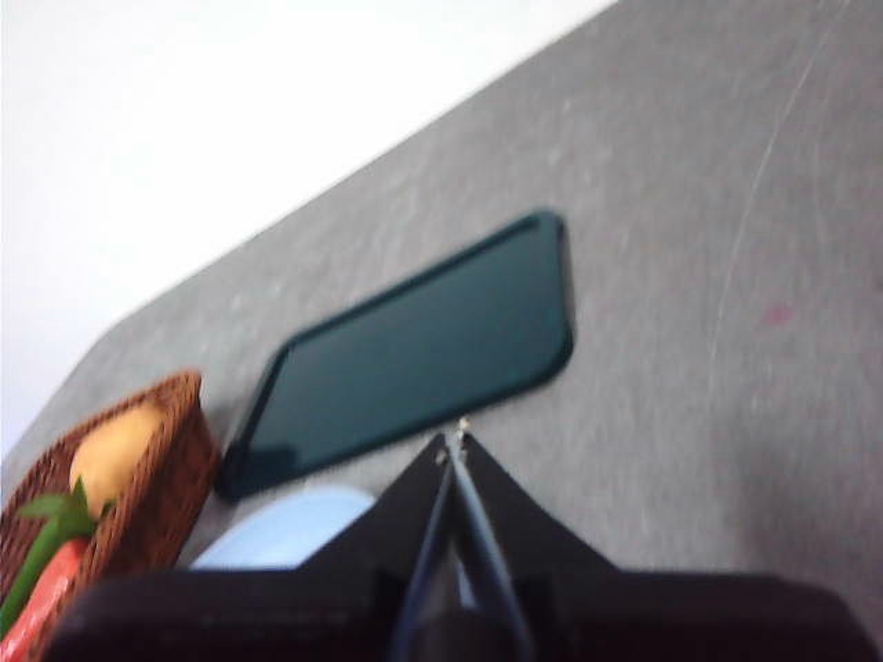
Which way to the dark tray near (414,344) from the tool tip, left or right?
left

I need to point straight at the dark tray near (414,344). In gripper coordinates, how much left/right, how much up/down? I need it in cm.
left 2.5 centimeters, down 8.4 centimeters

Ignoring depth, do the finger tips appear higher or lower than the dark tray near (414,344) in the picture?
lower

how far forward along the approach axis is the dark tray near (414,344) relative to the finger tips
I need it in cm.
roughly 27.1 centimeters

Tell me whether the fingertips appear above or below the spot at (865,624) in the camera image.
above

